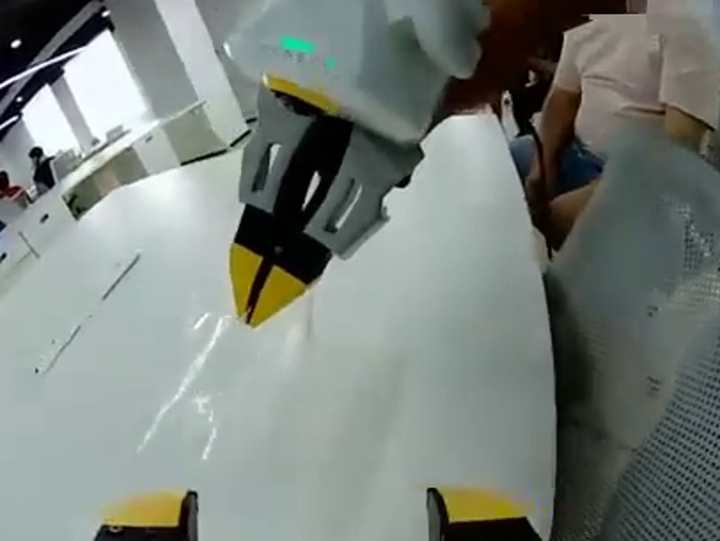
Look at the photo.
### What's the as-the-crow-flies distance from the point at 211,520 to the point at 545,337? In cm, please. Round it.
28 centimeters.

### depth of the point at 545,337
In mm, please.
266 millimeters.

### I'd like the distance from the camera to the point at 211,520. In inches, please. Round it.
8 inches.

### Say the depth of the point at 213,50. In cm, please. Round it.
458 centimeters.

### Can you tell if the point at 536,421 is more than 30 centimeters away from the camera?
Nope.

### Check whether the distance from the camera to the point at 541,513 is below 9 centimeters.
Nope.

